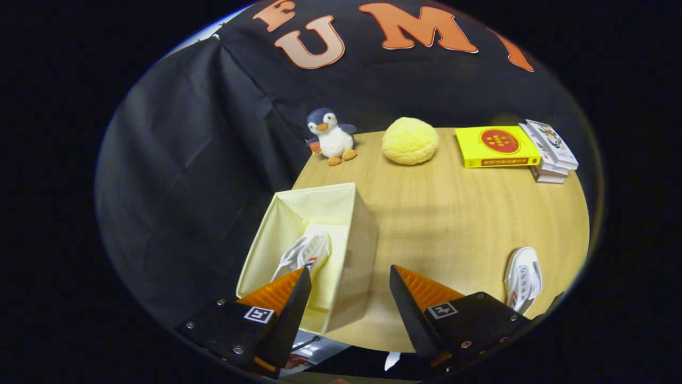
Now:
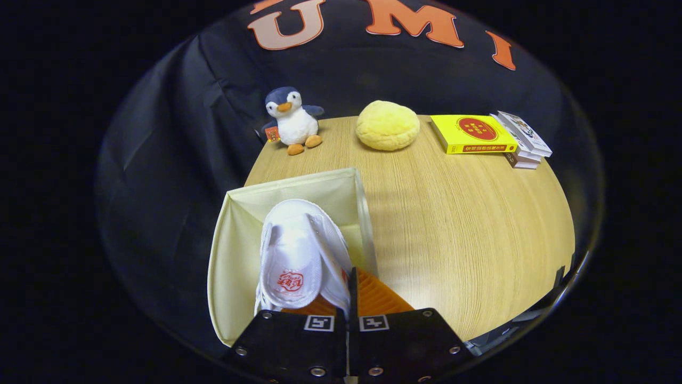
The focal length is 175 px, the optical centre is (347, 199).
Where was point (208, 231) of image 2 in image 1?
[258, 220]
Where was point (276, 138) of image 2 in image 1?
[319, 151]
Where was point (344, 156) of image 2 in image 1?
[373, 168]
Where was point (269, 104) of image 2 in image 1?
[310, 124]
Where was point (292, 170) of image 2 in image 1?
[330, 178]
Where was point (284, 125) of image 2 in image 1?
[324, 141]
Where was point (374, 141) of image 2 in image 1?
[395, 157]
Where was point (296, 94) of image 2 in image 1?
[331, 115]
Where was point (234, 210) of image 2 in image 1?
[279, 206]
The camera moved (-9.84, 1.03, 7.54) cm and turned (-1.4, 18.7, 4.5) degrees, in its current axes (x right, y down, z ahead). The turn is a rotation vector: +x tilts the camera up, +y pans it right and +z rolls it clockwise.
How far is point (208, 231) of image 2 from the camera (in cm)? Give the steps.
In image 1: (258, 220)
Lens distortion: too large to triangulate
Depth by eye ≈ 63.8 cm
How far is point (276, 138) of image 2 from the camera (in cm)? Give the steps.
In image 1: (319, 151)
Lens distortion: too large to triangulate
Depth by eye ≈ 45.7 cm
